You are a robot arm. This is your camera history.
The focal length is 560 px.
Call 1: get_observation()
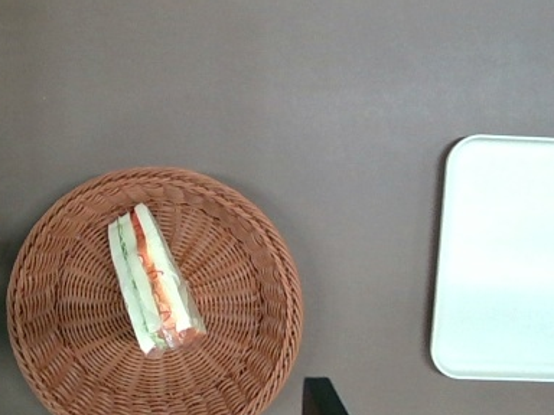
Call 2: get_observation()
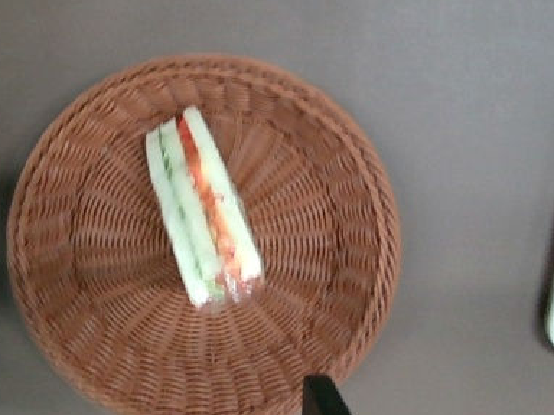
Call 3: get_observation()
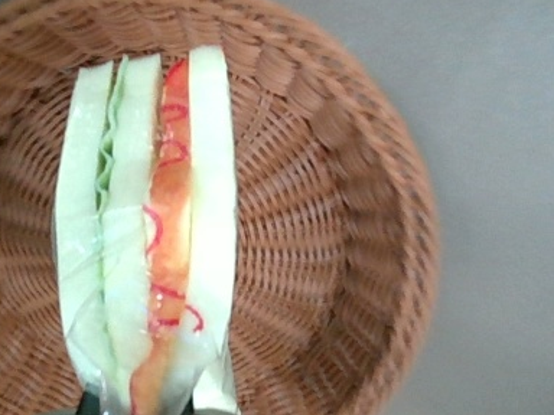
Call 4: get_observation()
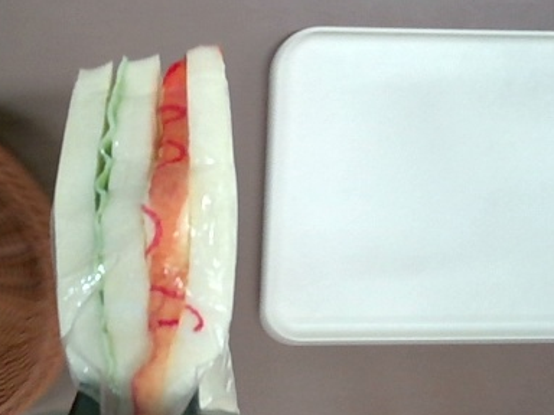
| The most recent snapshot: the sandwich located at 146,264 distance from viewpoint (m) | 0.136 |
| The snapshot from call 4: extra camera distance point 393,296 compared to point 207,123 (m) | 0.348 |
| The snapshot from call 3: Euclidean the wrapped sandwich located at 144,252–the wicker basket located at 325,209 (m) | 0.192 |
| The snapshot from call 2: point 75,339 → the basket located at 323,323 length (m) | 0.202 |
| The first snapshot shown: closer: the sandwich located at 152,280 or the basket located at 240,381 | sandwich |
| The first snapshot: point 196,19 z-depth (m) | 0.574 |
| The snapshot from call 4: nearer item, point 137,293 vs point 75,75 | point 137,293 |
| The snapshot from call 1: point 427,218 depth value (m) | 0.626 |
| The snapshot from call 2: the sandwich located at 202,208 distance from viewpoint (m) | 0.370 |
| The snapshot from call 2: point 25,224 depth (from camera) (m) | 0.399 |
